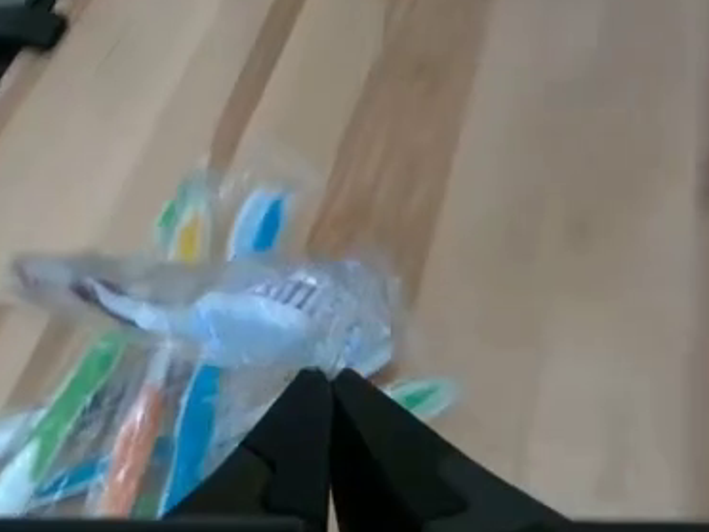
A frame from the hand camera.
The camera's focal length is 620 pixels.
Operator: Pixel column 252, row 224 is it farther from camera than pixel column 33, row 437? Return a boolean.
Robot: true
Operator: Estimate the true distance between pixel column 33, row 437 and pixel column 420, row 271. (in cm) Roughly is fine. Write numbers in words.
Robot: fifteen centimetres
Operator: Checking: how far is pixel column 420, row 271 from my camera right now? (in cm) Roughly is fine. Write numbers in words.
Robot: twenty-three centimetres
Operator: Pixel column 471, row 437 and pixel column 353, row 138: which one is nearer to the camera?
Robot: pixel column 471, row 437
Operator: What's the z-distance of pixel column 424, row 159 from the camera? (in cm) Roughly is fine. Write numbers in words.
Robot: twenty-six centimetres
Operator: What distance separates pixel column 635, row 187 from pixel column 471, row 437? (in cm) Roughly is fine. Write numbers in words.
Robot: eleven centimetres
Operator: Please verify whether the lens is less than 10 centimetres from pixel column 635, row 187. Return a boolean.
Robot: false
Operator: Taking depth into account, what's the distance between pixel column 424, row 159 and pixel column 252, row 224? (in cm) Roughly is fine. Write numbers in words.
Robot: seven centimetres
